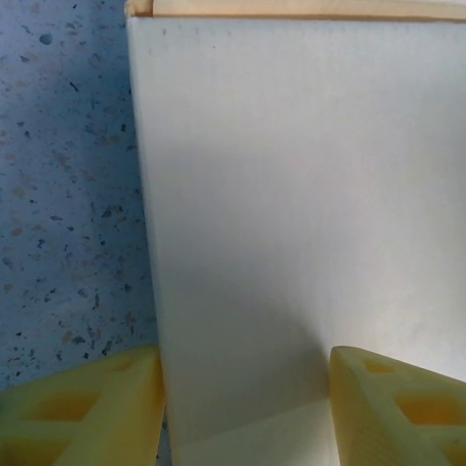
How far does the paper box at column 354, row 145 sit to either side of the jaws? 2.6 cm to the right
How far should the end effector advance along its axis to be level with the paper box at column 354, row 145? about 2.9 cm
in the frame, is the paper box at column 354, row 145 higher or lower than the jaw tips higher
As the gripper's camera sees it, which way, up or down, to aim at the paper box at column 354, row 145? up
